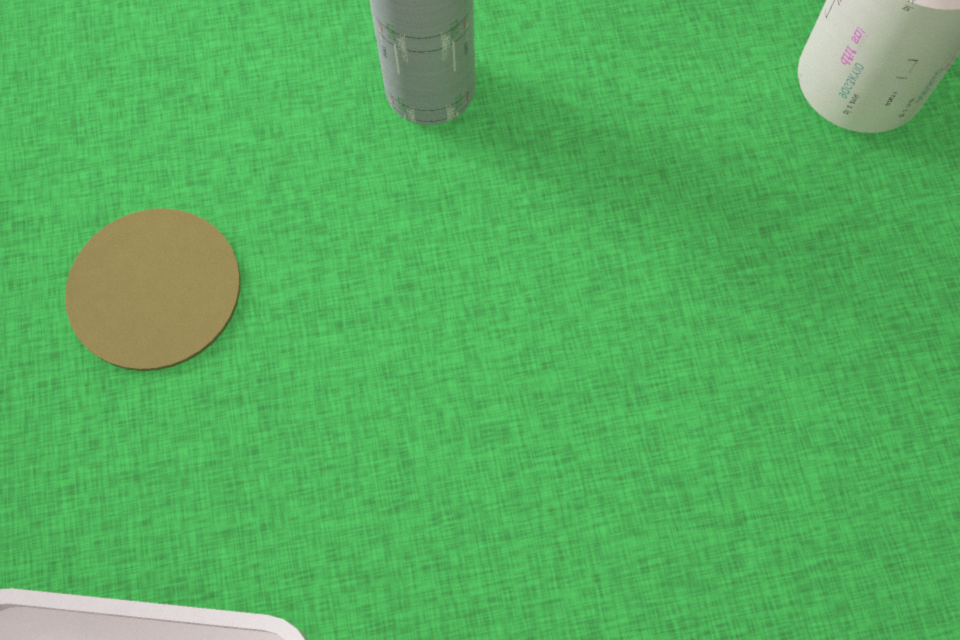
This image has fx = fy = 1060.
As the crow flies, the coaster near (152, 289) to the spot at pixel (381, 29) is 18.7 centimetres.
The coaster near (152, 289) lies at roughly 57.9 centimetres from the camera.
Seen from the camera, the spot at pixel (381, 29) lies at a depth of 54.4 centimetres.
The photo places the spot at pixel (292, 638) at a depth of 49.9 centimetres.
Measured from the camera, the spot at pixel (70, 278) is 58.1 centimetres away.
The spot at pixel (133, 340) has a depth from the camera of 56.8 centimetres.
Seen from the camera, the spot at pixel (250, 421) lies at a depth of 55.6 centimetres.
